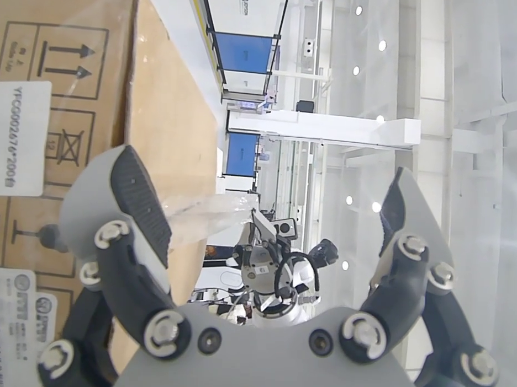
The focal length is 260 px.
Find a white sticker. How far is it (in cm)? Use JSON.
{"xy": [17, 110], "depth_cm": 10.9}
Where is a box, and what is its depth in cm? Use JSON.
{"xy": [67, 35], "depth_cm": 11.3}
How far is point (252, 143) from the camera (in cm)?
637.8
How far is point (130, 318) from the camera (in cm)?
6.6
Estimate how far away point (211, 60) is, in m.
4.67
